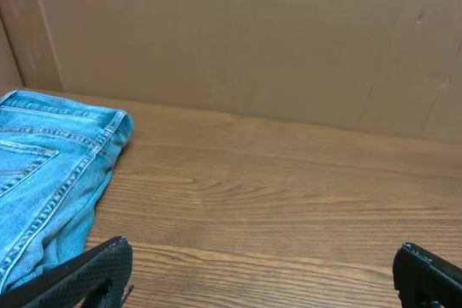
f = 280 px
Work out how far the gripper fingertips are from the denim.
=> 37.0 centimeters
